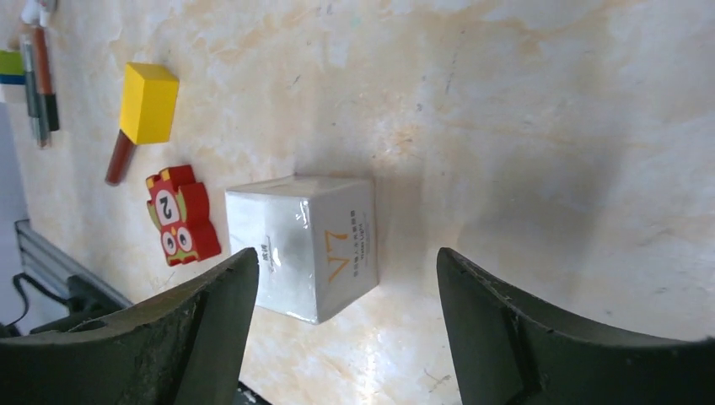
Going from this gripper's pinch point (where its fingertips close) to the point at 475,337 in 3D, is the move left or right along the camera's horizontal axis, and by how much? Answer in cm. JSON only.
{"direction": "right", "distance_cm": 3.8}

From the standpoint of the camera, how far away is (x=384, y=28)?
0.161 meters

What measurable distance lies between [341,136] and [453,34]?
2.76 inches

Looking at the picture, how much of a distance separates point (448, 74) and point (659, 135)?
7.5 cm

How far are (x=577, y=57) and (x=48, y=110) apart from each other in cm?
47.6

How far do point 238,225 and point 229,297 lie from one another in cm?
5.7

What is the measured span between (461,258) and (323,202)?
0.058m

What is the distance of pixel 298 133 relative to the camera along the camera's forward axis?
0.202 meters

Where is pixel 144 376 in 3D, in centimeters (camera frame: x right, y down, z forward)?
(-4.0, 3.2, 6.7)

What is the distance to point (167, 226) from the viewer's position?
0.268m

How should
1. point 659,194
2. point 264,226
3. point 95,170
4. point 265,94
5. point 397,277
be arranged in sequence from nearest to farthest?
1. point 659,194
2. point 264,226
3. point 397,277
4. point 265,94
5. point 95,170

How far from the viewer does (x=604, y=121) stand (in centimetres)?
12.3

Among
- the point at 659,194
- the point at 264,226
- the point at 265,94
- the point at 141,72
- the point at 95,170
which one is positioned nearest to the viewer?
the point at 659,194

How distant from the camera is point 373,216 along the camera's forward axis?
0.597 feet

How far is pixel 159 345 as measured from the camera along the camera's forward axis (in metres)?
0.073

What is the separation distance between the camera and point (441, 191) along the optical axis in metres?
0.162

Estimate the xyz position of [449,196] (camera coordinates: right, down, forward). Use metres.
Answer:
(0.040, -0.004, 0.160)

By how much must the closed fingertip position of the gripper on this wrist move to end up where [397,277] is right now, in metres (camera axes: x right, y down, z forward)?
(0.024, 0.016, 0.035)

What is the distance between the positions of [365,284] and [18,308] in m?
0.703

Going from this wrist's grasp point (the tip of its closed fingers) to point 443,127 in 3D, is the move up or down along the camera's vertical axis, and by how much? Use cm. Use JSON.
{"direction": "up", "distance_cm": 5.3}

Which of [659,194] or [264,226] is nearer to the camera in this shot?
[659,194]

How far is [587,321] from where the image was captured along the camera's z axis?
8.0 centimetres

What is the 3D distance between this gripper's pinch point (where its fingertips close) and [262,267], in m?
0.041

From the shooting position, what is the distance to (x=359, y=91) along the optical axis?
0.175 metres

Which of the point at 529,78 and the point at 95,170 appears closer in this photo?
the point at 529,78

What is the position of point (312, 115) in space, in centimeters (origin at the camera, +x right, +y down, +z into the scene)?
(-2.4, -4.8, 19.4)

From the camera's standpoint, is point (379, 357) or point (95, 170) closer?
point (379, 357)
